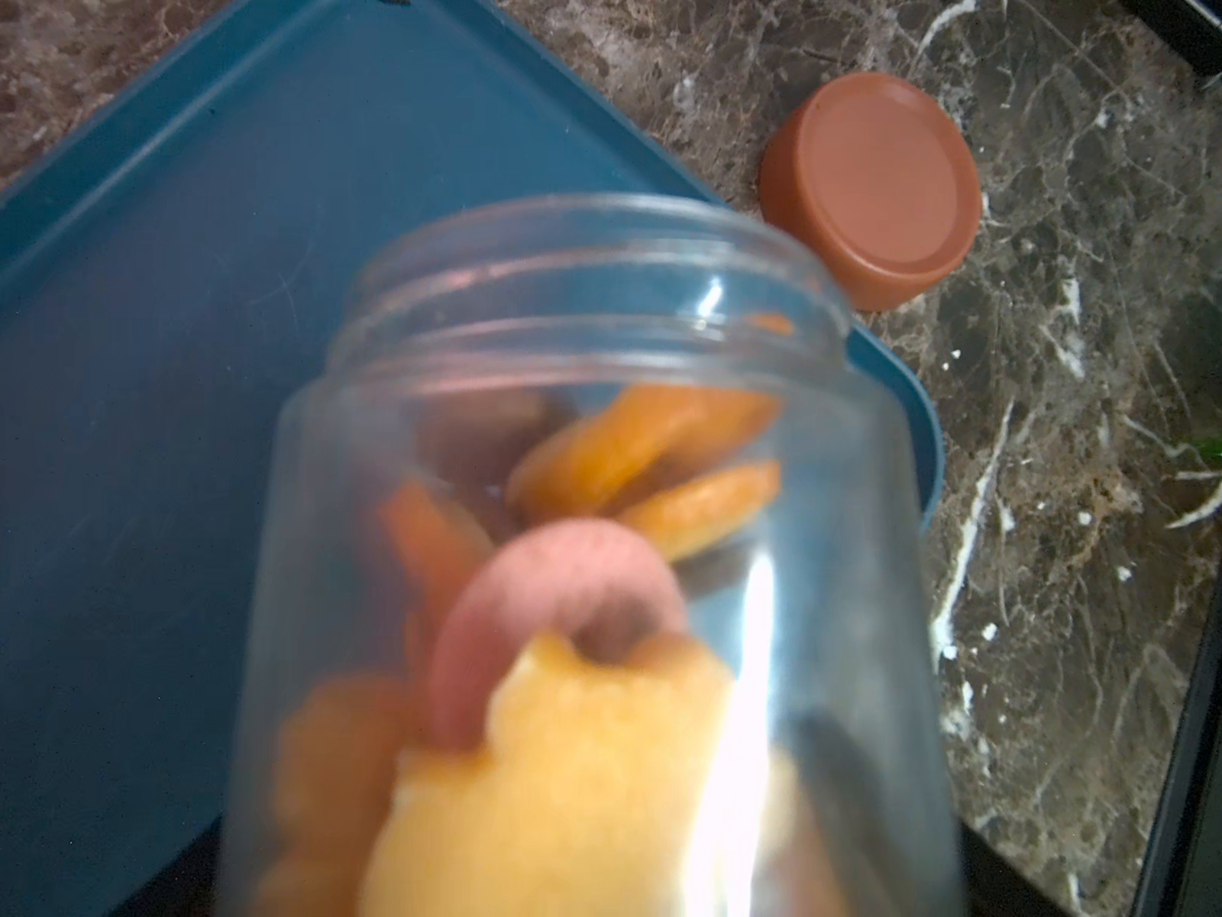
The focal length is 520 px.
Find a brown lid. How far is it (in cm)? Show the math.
Location: (868, 173)
Edges: (799, 109), (957, 265)
Span in pixels = √((957 - 799)² + (265 - 109)²) = 222 px
True span ≈ 8.0 cm
Depth = focal length · true span / span in pixels = 520 · 8.0 / 222 = 18.7 cm
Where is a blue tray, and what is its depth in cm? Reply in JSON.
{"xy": [88, 354], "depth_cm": 13.9}
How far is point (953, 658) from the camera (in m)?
0.19
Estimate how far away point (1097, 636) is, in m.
0.20
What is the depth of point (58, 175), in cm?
13.8
